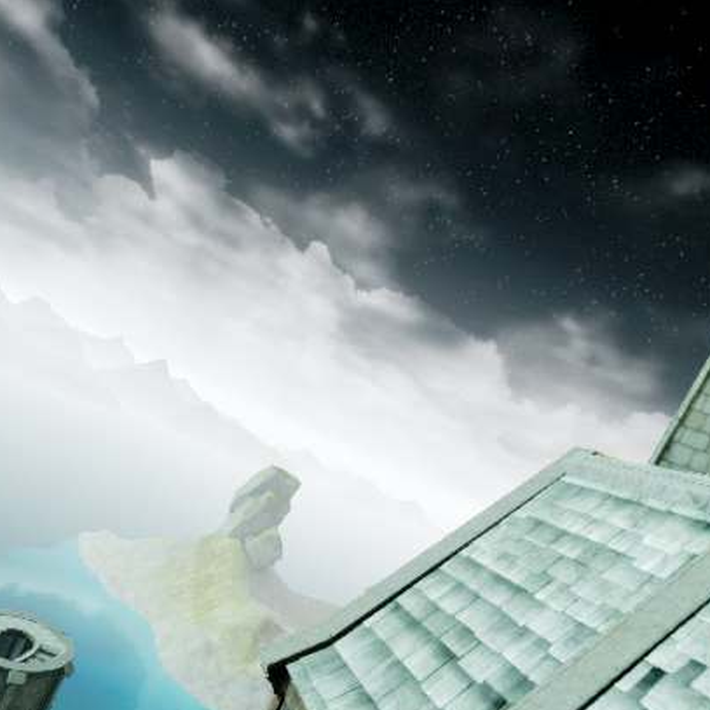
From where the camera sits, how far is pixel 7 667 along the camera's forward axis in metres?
27.7

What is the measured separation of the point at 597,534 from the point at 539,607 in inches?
70.0

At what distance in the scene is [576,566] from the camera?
8.71 m

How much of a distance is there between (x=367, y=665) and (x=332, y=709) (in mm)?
962

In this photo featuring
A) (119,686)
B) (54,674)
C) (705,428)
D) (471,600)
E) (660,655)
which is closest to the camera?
(660,655)

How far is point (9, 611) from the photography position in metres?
33.1

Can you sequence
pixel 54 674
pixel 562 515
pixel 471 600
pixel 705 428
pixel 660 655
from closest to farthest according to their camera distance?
pixel 660 655, pixel 471 600, pixel 562 515, pixel 705 428, pixel 54 674

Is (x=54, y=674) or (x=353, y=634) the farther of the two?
(x=54, y=674)

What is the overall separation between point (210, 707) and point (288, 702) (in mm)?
63768

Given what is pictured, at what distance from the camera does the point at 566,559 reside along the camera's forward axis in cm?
896

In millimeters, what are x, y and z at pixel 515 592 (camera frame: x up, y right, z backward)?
(-3825, 2526, -8704)

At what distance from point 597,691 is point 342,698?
11.8ft

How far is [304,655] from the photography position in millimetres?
9107

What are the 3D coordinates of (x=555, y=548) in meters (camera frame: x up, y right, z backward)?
(-3.30, 3.33, -9.30)

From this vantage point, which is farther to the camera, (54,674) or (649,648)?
(54,674)

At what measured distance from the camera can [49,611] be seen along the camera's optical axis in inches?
2804

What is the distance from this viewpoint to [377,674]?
324 inches

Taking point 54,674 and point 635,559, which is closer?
point 635,559

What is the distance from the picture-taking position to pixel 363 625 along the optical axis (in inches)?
372

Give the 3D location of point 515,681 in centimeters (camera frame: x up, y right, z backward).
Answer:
(-436, 211, -713)

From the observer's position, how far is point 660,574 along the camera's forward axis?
25.8 feet

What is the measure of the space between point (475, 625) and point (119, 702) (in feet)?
225

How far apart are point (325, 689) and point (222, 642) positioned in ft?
228
